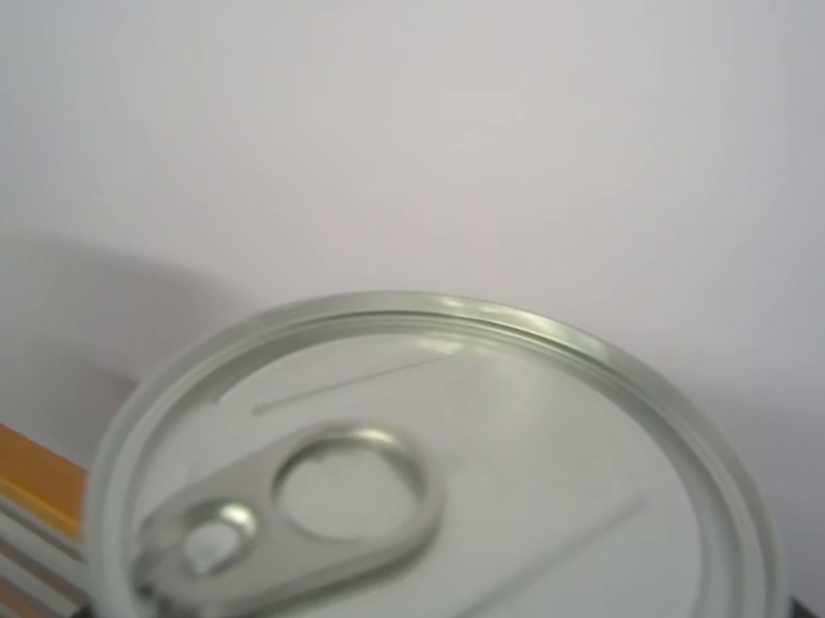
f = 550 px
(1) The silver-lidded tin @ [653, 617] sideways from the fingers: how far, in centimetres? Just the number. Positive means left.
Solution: -3.1
